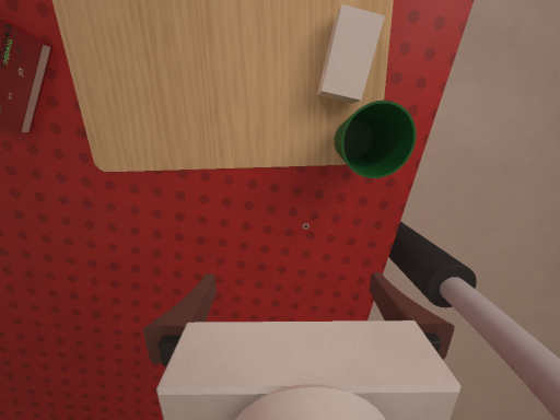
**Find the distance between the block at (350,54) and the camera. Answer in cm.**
About 30.0 centimetres from the camera.

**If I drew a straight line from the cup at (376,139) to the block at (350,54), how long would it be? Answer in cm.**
Looks like 11.8 centimetres.

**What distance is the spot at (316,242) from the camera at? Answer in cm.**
Roughly 41.6 centimetres.

